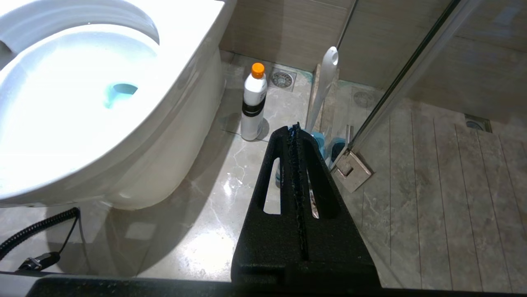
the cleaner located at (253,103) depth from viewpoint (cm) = 70.2
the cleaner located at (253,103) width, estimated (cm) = 6.1
